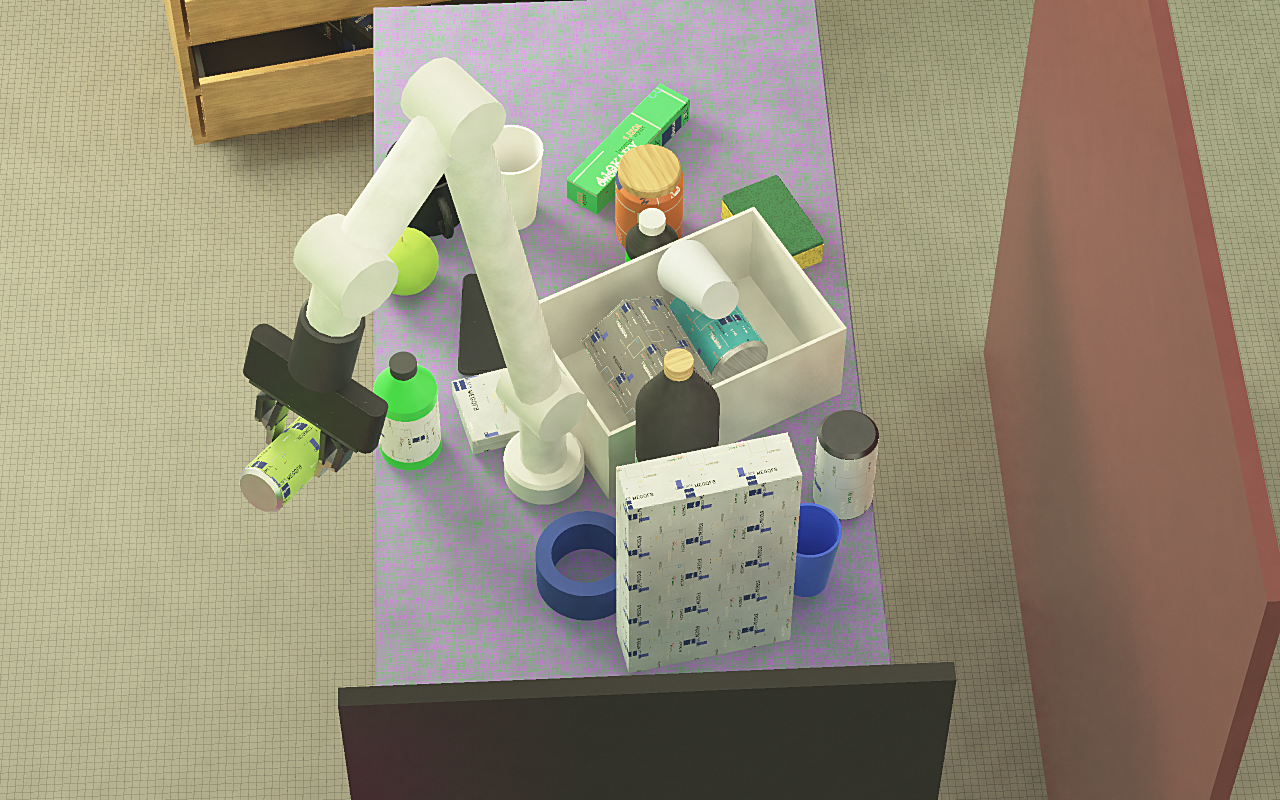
From where this photo was taken, how far away is the cup @ (520, 170)?
The camera is 3.77 meters from the cup @ (520, 170).
From where this photo was taken, how far away is point (733, 573)?
The camera is 3.30 meters from point (733, 573).
From where this photo was taken, how far away is the jar @ (648, 188)?
The camera is 3.66 meters from the jar @ (648, 188).
From where this photo was taken, how far away is the can @ (845, 463)?
The camera is 3.44 meters from the can @ (845, 463).
From where this photo was taken, how far away is point (422, 228)?
The camera is 3.76 meters from point (422, 228).
